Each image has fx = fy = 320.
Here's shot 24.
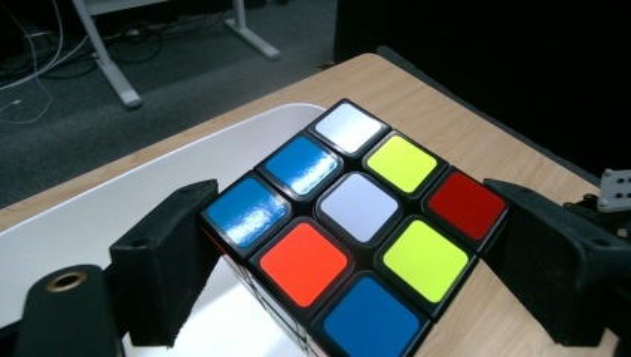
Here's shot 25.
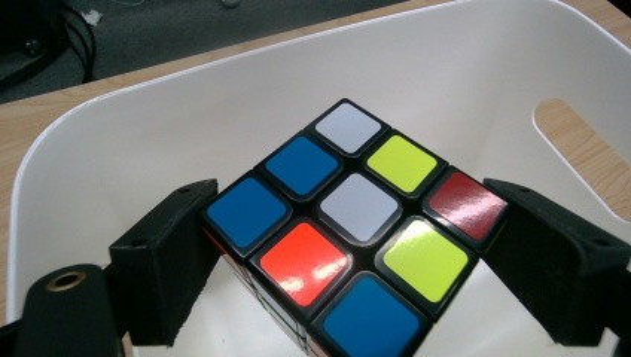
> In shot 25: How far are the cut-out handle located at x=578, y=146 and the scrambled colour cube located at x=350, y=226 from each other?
34.0 centimetres
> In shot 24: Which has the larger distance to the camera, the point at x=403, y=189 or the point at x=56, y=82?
The point at x=56, y=82
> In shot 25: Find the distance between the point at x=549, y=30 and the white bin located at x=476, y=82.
4.7 centimetres
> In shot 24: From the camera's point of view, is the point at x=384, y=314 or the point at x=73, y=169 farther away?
The point at x=73, y=169
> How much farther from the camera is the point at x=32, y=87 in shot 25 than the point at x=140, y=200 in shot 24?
87.5 centimetres
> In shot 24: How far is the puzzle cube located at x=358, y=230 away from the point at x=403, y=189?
1.6 centimetres
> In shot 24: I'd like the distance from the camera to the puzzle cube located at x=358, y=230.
7.4 centimetres
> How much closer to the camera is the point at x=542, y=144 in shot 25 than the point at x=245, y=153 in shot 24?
7.4 centimetres
